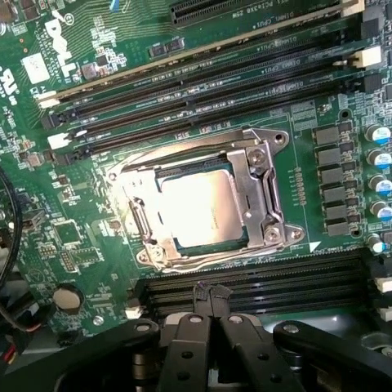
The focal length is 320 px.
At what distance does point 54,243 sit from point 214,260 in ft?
0.35

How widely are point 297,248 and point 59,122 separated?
0.487 feet

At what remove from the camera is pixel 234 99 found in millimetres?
159

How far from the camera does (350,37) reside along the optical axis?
132 millimetres

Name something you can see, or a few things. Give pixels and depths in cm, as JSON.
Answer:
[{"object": "cpu", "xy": [201, 209], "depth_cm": 17.7}, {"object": "motherboard", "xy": [87, 237], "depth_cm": 20.5}]

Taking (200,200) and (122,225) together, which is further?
(122,225)

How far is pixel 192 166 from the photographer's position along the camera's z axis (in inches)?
6.75

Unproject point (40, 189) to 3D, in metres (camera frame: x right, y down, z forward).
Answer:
(-0.097, -0.004, 0.196)

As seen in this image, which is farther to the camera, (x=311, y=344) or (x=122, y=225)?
(x=122, y=225)

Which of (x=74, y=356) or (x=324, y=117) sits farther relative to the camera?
(x=324, y=117)

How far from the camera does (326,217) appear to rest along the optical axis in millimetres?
176

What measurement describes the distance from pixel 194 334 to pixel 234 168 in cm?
9.1

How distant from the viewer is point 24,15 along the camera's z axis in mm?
157

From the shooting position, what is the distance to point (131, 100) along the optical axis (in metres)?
0.16

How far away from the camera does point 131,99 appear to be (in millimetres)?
164

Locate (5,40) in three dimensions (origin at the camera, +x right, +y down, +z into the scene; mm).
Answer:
(-99, -81, 163)

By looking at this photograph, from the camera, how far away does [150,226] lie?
188mm

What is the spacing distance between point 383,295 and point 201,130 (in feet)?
0.43
